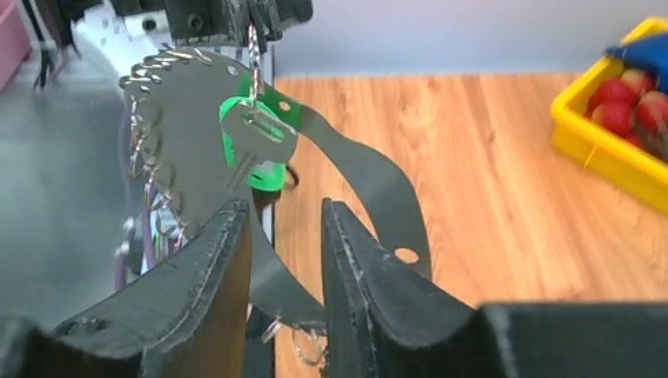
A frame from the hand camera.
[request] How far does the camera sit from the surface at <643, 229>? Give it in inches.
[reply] 25.3in
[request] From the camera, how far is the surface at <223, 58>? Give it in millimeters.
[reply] 170mm
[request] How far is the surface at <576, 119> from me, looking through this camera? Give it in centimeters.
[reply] 65.0cm
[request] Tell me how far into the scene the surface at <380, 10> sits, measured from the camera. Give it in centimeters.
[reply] 75.4cm
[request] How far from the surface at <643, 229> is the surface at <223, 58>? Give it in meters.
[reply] 0.595m
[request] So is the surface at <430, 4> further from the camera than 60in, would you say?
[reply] No
